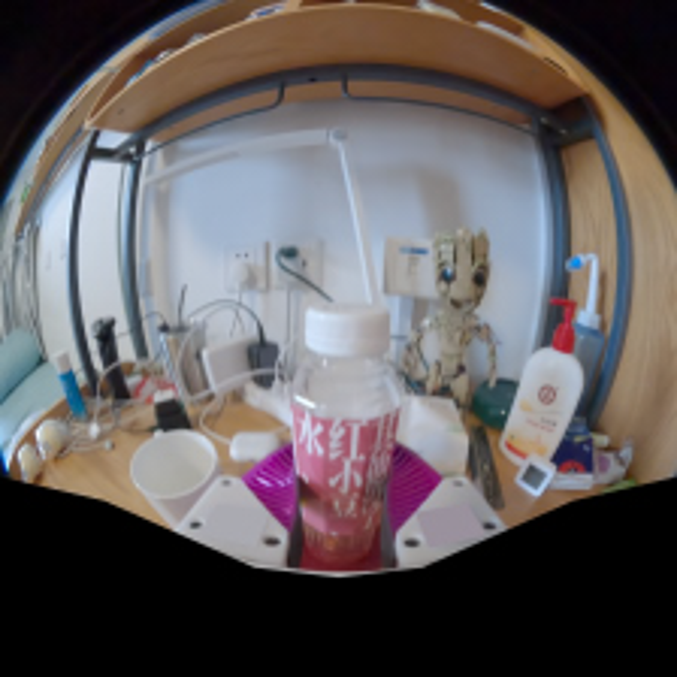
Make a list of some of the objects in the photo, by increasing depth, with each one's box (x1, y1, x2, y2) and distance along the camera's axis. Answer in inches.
white cup: [130, 429, 221, 529]; 6.7 in
white power adapter: [230, 432, 281, 462]; 10.5 in
black power adapter: [248, 338, 278, 390]; 13.8 in
Groot figurine: [402, 230, 496, 408]; 14.2 in
white power adapter: [230, 260, 254, 290]; 16.1 in

